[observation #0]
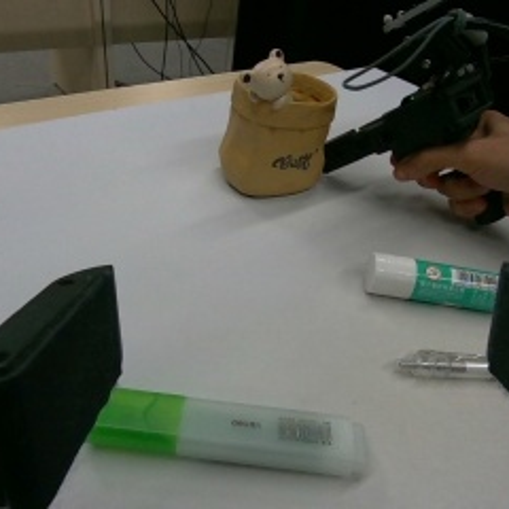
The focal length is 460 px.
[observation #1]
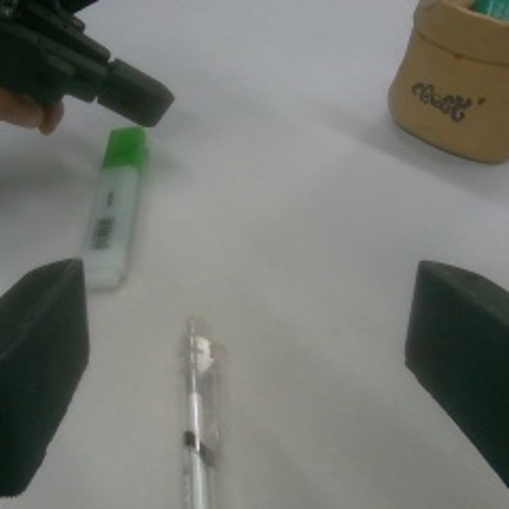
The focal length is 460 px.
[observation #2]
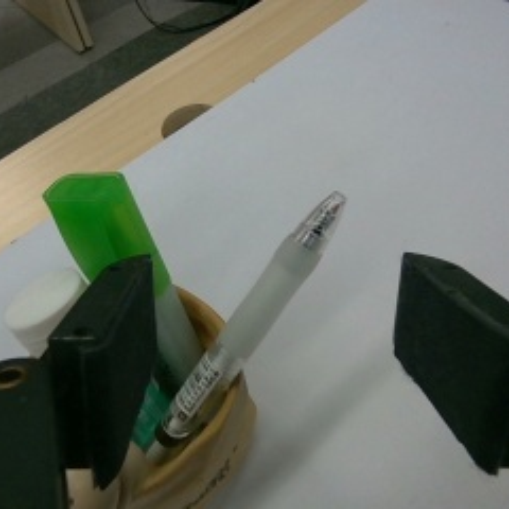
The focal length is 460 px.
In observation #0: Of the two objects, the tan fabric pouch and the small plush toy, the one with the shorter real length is the small plush toy.
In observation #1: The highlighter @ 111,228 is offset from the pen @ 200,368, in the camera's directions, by 48 mm left, 64 mm up and 46 mm forward.
